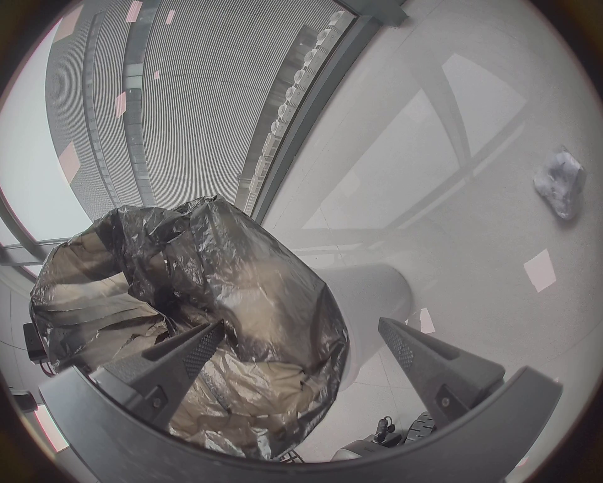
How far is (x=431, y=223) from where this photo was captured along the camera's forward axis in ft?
0.881

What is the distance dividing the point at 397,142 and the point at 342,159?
0.574 feet

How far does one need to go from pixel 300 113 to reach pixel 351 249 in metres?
0.533

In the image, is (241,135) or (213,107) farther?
(241,135)

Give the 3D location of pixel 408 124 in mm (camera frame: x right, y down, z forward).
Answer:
(241, -264, 274)

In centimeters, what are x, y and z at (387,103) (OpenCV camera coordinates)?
(21.7, -34.8, 30.0)

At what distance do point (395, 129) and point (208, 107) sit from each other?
0.593m

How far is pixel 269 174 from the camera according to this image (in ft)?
2.534

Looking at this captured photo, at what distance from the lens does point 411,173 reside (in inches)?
11.53

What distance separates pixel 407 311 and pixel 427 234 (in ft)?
0.563

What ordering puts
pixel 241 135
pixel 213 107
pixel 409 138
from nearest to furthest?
1. pixel 409 138
2. pixel 213 107
3. pixel 241 135

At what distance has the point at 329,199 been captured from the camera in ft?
1.692

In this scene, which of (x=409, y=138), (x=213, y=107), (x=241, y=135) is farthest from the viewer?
(x=241, y=135)

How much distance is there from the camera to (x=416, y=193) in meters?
0.290

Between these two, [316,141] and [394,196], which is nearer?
[394,196]

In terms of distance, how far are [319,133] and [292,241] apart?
1.474ft

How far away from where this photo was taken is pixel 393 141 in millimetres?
313

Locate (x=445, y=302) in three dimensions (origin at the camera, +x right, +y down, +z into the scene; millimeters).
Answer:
(288, 120, 246)

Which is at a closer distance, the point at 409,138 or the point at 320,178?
the point at 409,138

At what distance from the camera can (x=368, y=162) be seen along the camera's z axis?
0.381m

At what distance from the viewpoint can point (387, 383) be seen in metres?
0.338

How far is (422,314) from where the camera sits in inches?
11.21

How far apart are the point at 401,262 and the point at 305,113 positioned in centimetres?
57.0
